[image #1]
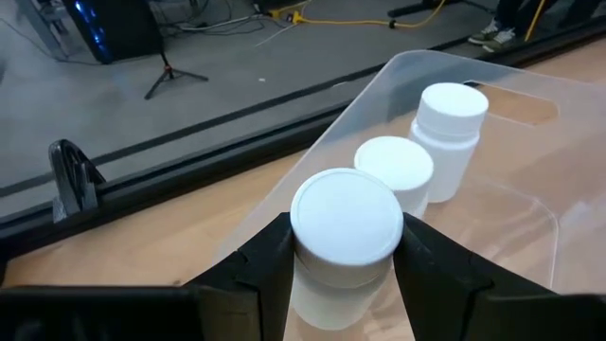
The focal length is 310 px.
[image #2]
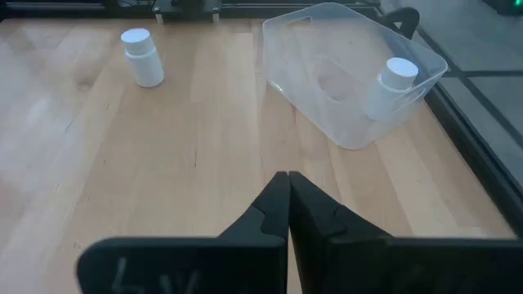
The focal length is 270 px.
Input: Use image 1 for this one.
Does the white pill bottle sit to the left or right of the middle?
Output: Right.
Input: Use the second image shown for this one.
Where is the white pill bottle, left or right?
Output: Left.
